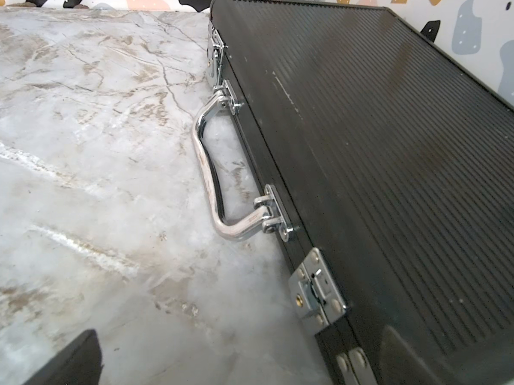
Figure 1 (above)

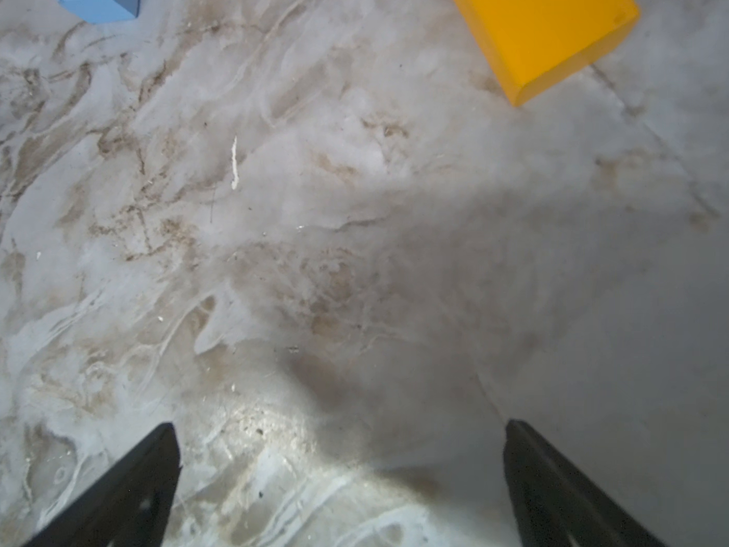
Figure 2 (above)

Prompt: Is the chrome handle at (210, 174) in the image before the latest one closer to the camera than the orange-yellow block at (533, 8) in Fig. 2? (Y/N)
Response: N.

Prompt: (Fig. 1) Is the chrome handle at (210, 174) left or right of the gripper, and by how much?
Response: 2.5 centimetres to the left.

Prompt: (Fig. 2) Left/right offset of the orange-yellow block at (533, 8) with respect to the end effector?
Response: 4.7 centimetres to the right.

